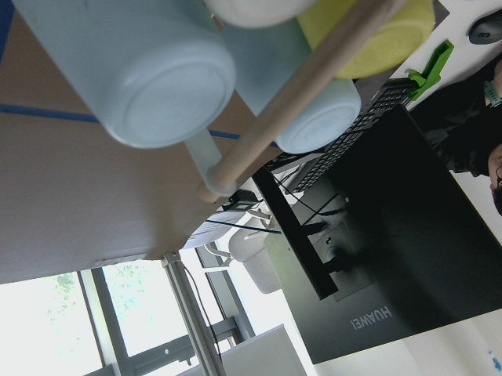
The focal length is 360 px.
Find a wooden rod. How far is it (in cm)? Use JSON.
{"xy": [365, 19], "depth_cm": 13.3}
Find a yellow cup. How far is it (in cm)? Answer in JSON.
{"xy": [406, 30], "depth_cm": 16.8}
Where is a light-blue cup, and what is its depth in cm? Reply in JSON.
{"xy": [269, 54], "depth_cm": 20.4}
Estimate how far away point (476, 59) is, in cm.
86.2
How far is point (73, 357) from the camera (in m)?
1.815
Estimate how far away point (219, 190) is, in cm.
19.4
